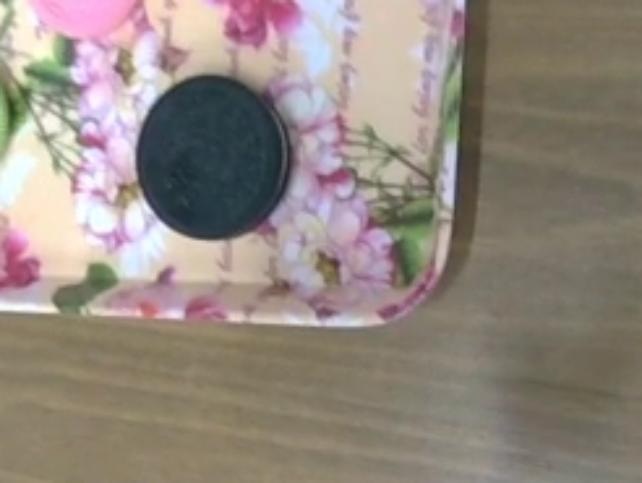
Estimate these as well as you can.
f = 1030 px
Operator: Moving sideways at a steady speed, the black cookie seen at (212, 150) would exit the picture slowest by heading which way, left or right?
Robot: right
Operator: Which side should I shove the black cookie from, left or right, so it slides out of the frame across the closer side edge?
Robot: right
